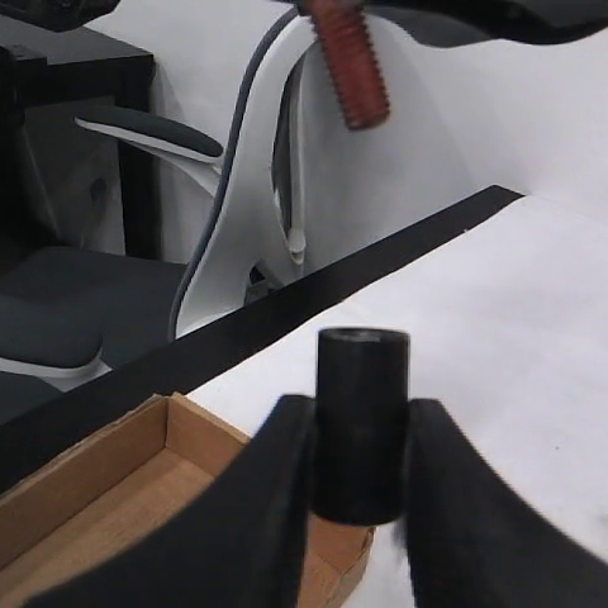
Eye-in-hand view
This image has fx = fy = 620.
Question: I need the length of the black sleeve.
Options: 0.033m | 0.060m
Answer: 0.033m

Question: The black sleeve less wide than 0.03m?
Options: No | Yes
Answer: Yes

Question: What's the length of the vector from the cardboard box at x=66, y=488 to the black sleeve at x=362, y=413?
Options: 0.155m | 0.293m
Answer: 0.293m

